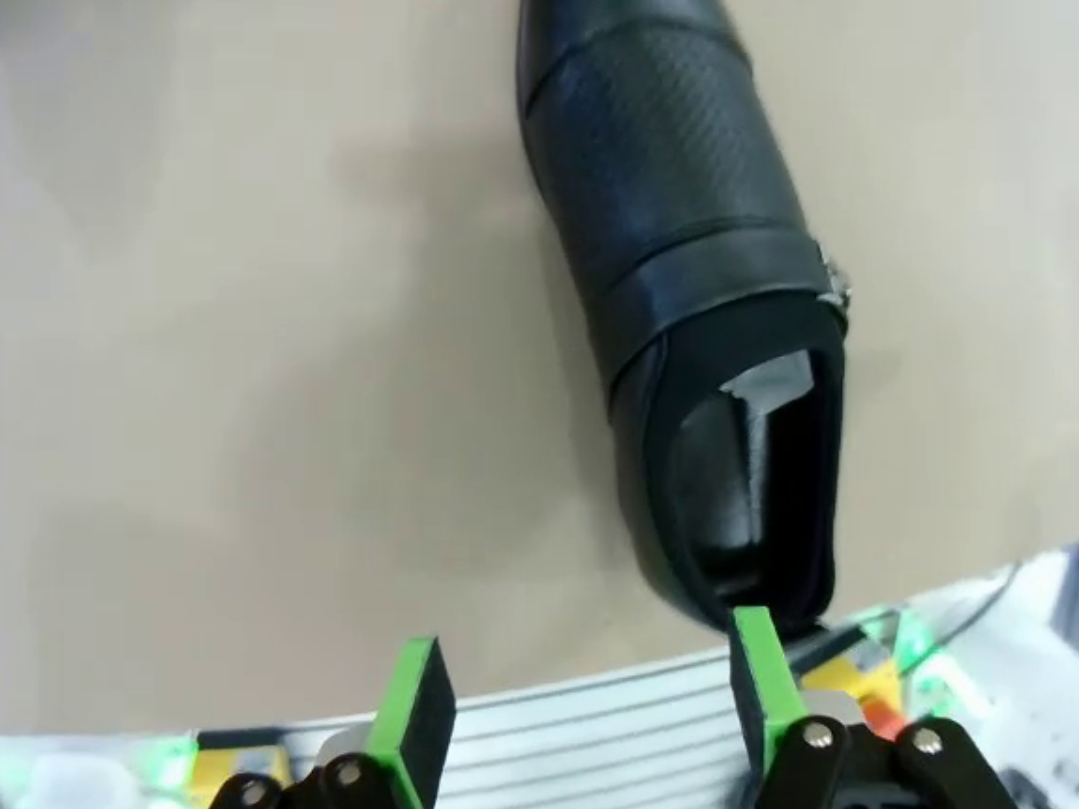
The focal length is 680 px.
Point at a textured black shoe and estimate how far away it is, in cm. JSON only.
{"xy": [714, 299], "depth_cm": 17.4}
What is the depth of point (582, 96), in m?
0.187
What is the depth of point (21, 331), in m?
0.199
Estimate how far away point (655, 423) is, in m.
0.187
